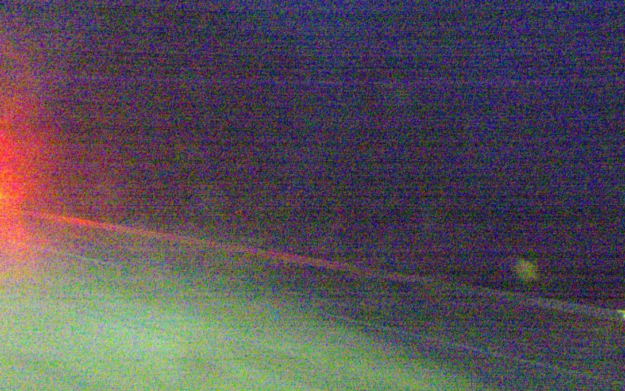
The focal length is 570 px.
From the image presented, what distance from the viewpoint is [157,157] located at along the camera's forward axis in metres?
50.9

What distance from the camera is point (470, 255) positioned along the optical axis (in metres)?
34.2

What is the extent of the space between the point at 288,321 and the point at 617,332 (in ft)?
39.0

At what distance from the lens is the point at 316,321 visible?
993 centimetres

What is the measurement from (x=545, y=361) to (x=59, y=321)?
6.90 m

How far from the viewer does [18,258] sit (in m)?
14.3

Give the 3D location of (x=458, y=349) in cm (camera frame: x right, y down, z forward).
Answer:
(235, 239, 883)

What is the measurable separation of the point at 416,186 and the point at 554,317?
13061mm

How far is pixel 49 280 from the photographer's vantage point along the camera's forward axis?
11.1 metres

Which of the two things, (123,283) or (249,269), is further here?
(249,269)

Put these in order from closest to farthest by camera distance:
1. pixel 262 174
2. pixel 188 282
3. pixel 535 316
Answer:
pixel 188 282 < pixel 535 316 < pixel 262 174

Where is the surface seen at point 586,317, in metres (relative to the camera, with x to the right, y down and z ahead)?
(8.66, 3.68, 16.86)

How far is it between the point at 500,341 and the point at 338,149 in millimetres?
22736

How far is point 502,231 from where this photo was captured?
1329 inches

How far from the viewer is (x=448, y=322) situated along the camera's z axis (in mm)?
12079

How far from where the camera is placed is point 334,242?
111ft

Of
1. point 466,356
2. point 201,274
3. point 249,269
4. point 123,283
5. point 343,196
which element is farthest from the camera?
point 343,196

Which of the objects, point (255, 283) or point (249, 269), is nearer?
point (255, 283)

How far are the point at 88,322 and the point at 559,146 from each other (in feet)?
78.1

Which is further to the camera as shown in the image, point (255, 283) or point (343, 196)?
point (343, 196)

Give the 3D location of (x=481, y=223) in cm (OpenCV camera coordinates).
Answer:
(1054, 164, 3435)

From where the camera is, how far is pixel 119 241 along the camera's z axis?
3262 centimetres

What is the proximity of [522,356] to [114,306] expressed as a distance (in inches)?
252
